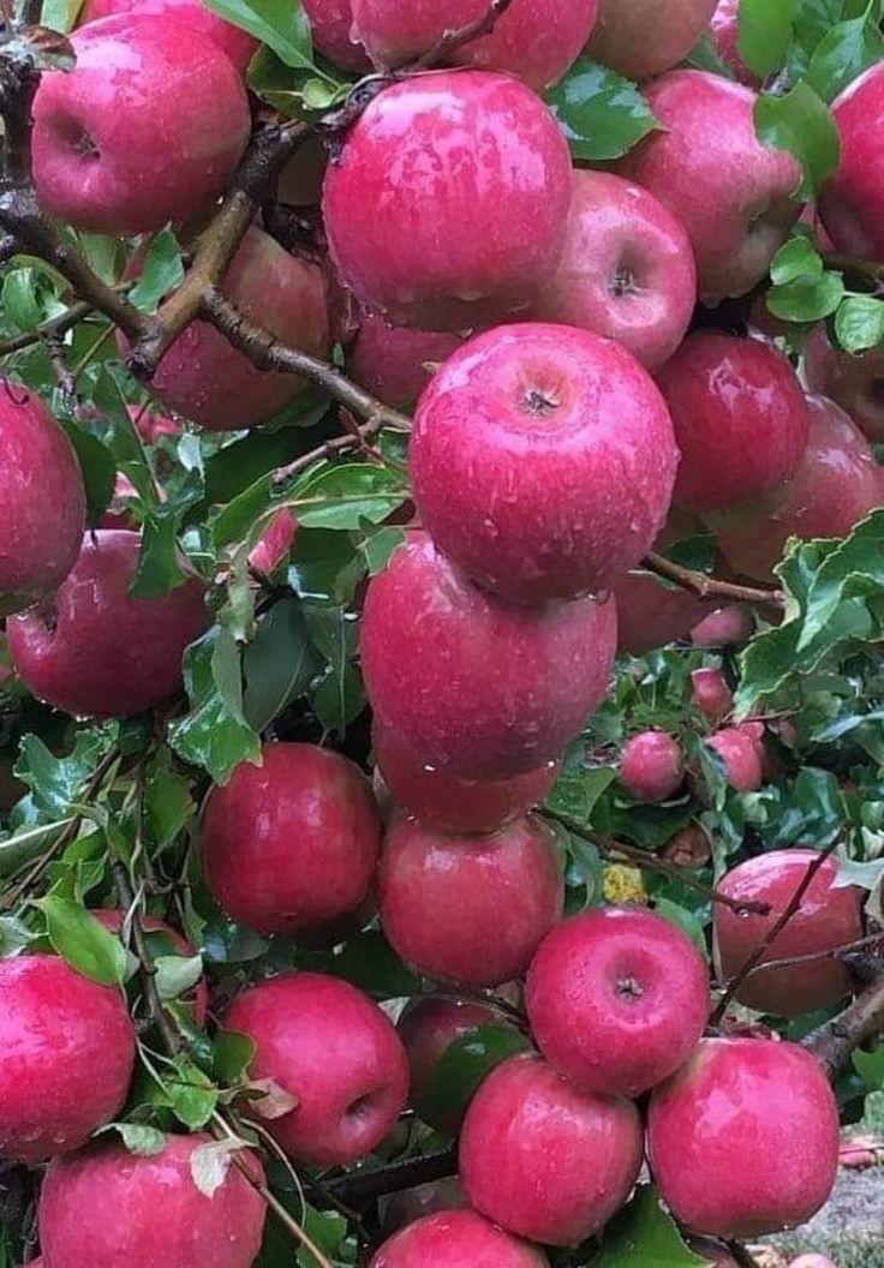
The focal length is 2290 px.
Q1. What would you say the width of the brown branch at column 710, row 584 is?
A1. Just about 0.007 metres.

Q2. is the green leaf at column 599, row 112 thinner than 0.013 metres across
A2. Nope.

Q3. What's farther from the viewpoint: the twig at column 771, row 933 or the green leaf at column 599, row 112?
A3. The twig, it's more distant.

